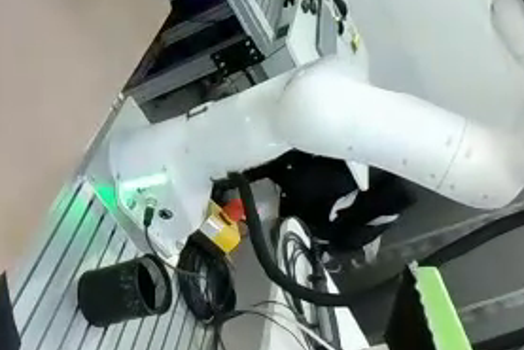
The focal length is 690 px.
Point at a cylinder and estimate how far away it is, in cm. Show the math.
Pixel: (131, 290)
Endpoints: (78, 303), (168, 281)
Size in the image = √((168 − 78)² + (303 − 281)²) = 93 px
Physical size ≈ 12.4 cm
Depth = focal length × physical size ÷ size in the image = 690 × 12.4 ÷ 93 = 92.0 cm
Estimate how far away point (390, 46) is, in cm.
377.7
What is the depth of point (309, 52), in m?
2.18
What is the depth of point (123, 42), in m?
0.94
